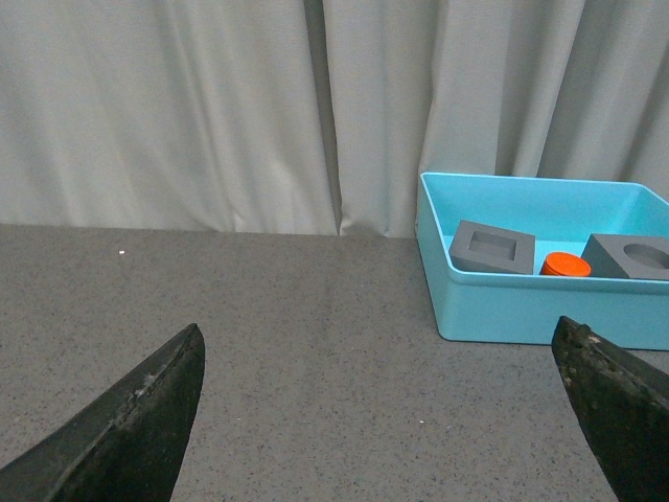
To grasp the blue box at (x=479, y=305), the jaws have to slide right.
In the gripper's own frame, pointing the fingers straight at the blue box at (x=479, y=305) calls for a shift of 140 millimetres right and 190 millimetres down.
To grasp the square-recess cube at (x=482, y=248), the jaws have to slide right.
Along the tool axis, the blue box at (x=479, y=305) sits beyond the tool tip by 267 millimetres.
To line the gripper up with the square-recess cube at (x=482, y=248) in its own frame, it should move 163 millimetres right and 166 millimetres down.
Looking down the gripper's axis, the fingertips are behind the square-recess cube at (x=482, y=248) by 346 millimetres.
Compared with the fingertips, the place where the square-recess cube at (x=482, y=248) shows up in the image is higher.
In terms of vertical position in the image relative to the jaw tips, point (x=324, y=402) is further down.
